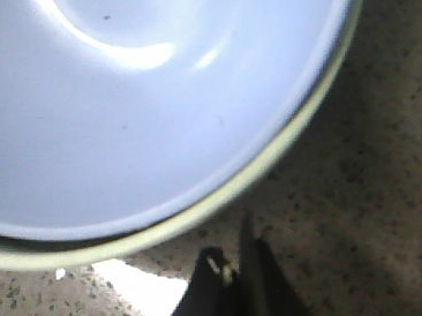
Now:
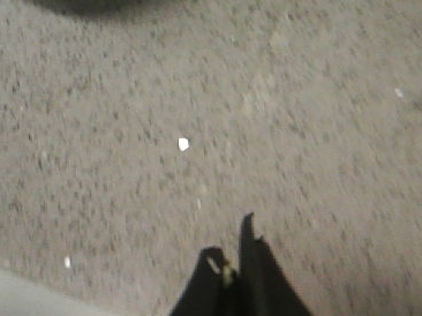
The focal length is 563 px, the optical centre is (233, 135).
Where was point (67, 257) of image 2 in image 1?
out of view
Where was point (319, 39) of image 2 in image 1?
out of view
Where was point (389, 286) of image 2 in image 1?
out of view
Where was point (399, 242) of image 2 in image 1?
out of view
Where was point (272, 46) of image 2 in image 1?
out of view
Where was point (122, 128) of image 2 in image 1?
out of view
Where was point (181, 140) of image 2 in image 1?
out of view
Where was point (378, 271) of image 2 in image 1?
out of view
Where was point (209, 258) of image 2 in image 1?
on the gripper
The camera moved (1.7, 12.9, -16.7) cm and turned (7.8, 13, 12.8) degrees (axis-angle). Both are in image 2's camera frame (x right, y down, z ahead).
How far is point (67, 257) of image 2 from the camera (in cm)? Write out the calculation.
Same point in image 1: out of view, so can't triangulate
Estimated depth ≈ 26.3 cm
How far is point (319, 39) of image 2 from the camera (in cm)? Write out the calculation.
Same point in image 1: out of view, so can't triangulate
Estimated depth ≈ 29.4 cm
